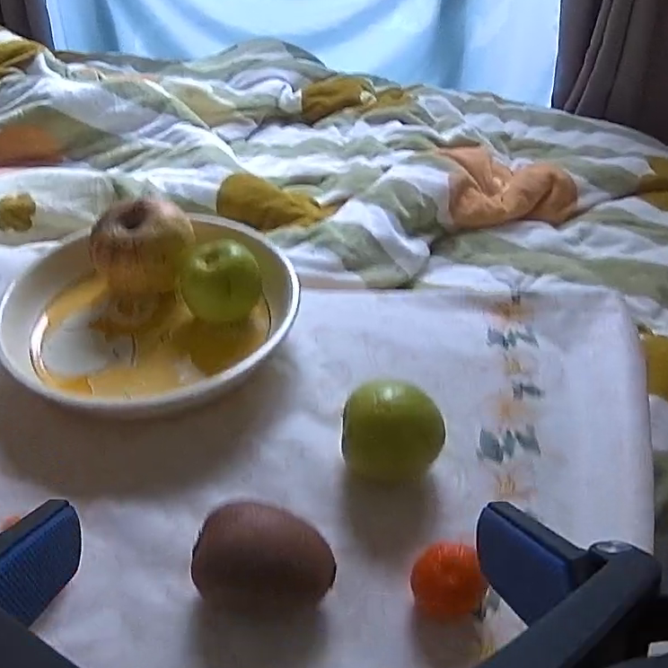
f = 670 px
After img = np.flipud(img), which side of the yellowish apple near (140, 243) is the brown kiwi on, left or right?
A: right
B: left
A

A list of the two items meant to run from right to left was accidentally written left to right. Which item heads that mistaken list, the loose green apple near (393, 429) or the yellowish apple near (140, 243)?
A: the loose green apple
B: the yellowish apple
B

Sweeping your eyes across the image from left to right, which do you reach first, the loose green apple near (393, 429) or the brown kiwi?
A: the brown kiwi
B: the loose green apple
A

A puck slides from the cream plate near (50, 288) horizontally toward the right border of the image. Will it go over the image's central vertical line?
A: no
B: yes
B

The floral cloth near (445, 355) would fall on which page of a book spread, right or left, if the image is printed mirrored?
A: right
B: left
B

